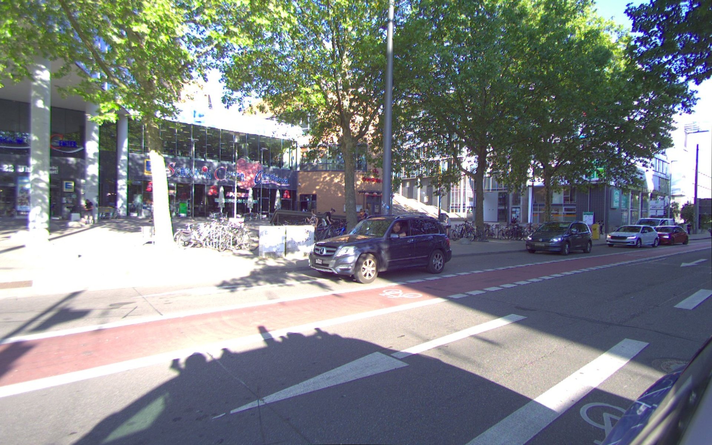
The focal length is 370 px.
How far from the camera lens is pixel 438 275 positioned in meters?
9.90

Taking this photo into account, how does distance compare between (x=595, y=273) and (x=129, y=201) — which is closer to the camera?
(x=595, y=273)

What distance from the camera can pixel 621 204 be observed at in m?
54.0

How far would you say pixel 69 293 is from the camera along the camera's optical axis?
22.9 ft

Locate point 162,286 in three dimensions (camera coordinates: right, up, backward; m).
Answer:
(-4.01, -1.39, -7.83)

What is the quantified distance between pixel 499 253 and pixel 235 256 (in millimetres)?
11382

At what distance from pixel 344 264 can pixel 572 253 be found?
13748mm

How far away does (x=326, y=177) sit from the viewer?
4515cm

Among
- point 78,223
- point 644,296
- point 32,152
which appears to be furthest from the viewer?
point 78,223

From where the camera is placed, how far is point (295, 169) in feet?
152

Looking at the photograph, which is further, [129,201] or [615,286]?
[129,201]

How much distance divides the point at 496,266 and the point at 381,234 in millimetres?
4826

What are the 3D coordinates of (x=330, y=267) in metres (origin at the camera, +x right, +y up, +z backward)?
(-0.49, -1.15, -8.85)

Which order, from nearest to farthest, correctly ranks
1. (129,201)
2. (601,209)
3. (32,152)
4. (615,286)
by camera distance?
(615,286) → (32,152) → (129,201) → (601,209)

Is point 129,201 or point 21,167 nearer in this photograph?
point 21,167

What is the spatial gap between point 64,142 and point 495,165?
36731mm

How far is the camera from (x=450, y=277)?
32.0 ft

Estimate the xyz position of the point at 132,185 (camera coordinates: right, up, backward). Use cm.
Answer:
(-2102, 308, -3545)

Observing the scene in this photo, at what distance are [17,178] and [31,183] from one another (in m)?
11.2

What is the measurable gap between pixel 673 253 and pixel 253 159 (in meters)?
47.0

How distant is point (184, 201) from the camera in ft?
127

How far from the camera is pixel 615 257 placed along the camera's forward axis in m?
15.4

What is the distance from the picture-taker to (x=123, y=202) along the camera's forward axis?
34237mm
